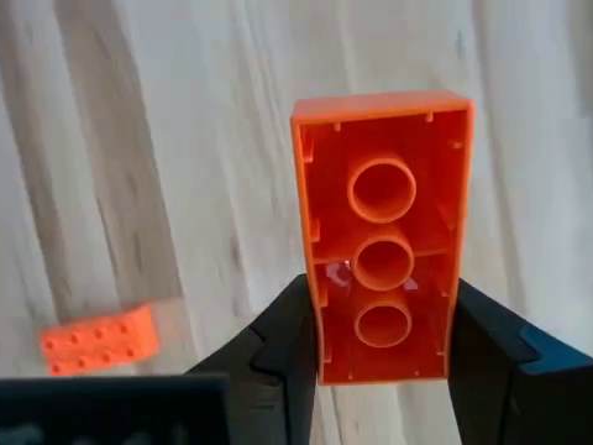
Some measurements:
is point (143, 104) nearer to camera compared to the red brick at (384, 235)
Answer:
No.
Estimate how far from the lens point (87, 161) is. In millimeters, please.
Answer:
~281 millimeters.
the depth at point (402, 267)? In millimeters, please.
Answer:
~83 millimeters.
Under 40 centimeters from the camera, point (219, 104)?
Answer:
Yes.
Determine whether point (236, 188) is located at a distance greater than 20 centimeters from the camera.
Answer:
Yes.
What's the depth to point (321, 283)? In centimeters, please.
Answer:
~8.9 centimeters.
